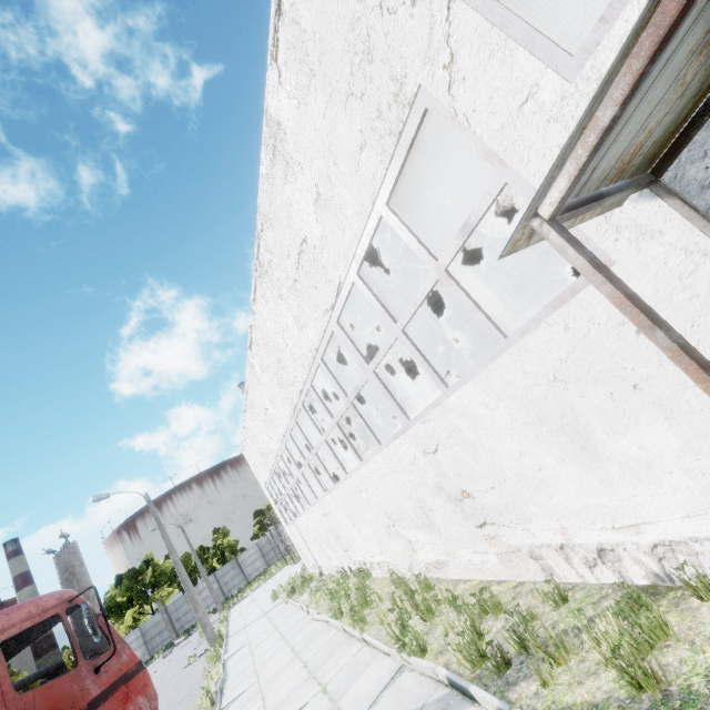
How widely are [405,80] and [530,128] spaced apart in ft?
4.86

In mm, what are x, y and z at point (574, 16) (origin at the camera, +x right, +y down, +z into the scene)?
(4132, -6392, 6695)

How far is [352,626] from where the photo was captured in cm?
742

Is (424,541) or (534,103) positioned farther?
(424,541)

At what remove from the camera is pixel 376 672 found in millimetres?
5516

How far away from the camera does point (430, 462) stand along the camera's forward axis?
5906 millimetres

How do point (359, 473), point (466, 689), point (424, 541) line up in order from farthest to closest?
point (359, 473)
point (424, 541)
point (466, 689)

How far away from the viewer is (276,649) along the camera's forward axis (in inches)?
414

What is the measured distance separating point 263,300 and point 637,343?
7747 mm

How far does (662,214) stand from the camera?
2.46 metres

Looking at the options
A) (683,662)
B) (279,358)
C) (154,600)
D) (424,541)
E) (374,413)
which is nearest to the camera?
(683,662)

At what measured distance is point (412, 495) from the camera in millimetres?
6867

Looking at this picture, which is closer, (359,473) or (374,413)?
(359,473)

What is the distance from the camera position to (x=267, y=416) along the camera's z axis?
13219 mm

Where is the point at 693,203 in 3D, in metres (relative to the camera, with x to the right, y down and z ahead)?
(2.22, -0.99, 2.32)

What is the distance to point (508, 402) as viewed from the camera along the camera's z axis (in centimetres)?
415

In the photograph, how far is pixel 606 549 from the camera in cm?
389

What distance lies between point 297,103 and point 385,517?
8.19m

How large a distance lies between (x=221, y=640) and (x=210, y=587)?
1936 centimetres

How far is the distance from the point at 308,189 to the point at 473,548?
21.2 feet

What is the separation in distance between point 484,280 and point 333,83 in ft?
53.7

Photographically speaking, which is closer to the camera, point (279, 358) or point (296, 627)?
point (279, 358)

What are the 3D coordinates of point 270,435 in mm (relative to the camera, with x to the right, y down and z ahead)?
(-3373, 3197, 14109)
